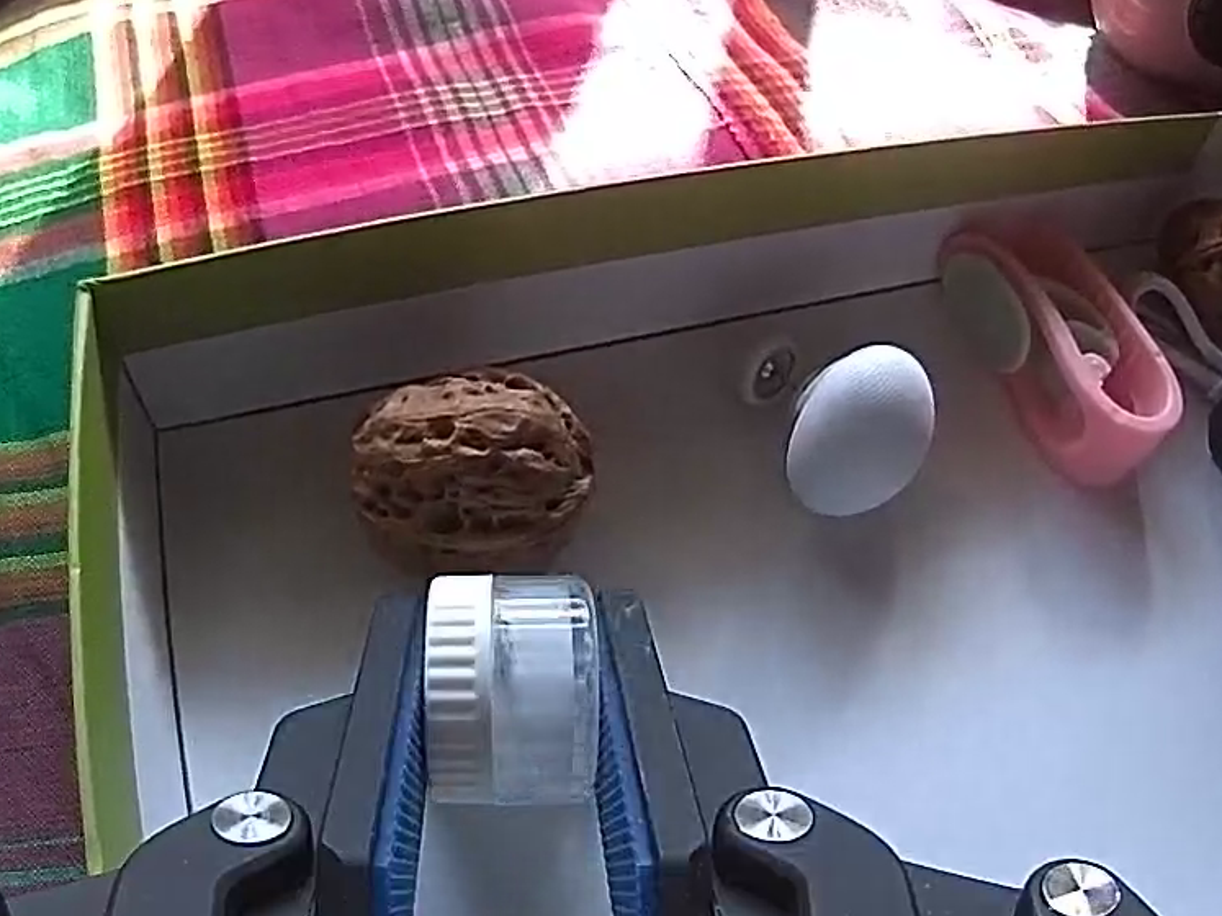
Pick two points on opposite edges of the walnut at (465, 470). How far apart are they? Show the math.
Actual span ≈ 3.0 cm
Edges: (350, 470), (593, 470)
Apparent span = 593 - 350 = 243 px
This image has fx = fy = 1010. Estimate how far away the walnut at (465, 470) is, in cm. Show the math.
Distance from the camera = focal length * actual span / apparent span = 1010 * 3.0 / 243 = 12.5 cm
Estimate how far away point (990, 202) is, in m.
0.159
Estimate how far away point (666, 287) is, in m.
0.155
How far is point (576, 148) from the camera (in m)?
0.195
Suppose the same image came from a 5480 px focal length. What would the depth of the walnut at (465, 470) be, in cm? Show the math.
Distance from the camera = focal length * actual span / apparent span = 5480 * 3.0 / 243 = 67.7 cm
